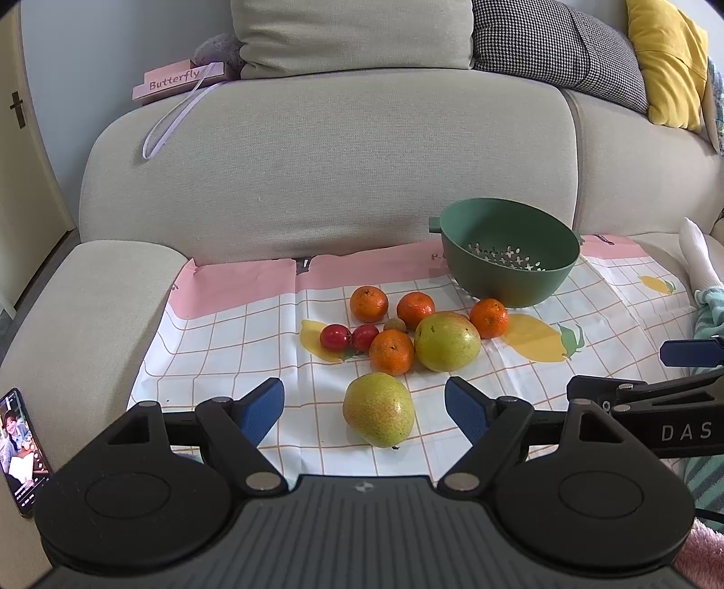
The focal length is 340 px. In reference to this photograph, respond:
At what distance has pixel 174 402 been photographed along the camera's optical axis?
0.314 meters

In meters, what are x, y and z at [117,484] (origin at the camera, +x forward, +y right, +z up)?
(0.048, -0.051, -0.038)

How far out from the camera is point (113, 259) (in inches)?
17.55

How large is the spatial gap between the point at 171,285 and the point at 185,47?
1.657 feet

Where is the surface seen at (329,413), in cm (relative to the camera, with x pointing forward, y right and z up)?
(32.1, -3.5, -11.2)

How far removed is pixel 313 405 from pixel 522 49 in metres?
0.698

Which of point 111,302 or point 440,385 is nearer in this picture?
point 440,385

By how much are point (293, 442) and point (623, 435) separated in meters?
0.280

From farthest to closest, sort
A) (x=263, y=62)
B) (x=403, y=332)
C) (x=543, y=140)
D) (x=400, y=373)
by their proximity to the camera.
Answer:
(x=543, y=140) → (x=263, y=62) → (x=403, y=332) → (x=400, y=373)

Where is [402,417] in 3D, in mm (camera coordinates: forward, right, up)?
(278, 33, -100)

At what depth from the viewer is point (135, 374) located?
0.339 m

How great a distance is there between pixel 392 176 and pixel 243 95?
285 millimetres

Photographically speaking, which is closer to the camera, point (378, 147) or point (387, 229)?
point (378, 147)

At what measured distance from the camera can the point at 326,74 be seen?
18.40 inches

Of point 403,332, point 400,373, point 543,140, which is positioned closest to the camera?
point 400,373

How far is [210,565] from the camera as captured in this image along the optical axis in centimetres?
3.6

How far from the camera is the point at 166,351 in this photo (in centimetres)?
37.6

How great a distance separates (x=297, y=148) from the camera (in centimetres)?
48.0

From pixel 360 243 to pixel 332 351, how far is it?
23.4 centimetres

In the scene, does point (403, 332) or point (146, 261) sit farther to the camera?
point (146, 261)

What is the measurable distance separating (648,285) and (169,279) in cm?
81.3

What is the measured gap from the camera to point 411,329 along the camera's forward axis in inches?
15.33

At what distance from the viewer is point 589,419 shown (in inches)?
3.01
